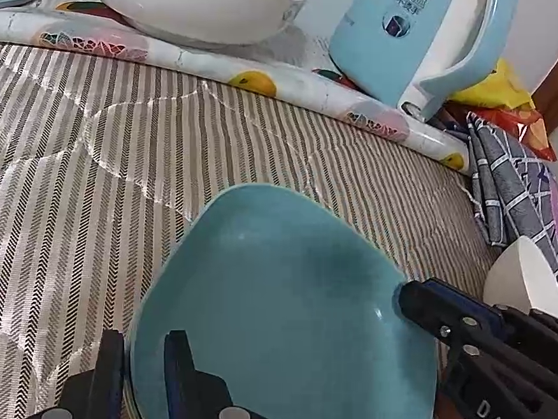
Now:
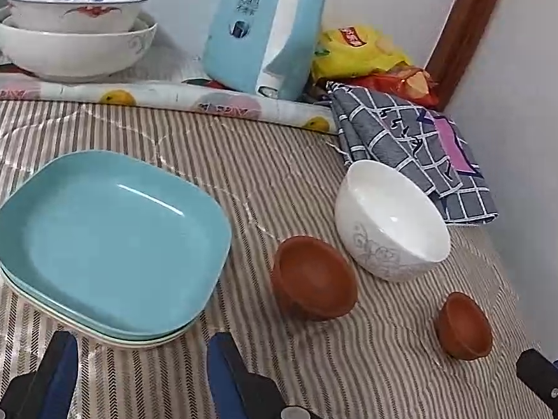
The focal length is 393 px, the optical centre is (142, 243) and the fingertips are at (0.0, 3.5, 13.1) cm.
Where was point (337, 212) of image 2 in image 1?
[487, 291]
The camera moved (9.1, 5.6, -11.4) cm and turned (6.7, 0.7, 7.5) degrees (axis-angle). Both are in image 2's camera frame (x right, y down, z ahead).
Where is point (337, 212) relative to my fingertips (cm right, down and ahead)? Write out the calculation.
Same point in image 1: (487, 291)
Lens distortion: too large to triangulate
Depth by eye ≈ 30.7 cm
Right of the camera ≈ 16.8 cm
Down from the camera ≈ -2.6 cm
Offset = (right, down, depth) - fingertips = (16.8, -2.6, 30.7) - (0.0, 3.5, 13.1) = (16.8, -6.1, 17.6) cm
Would closing now pinch that exact spot? no
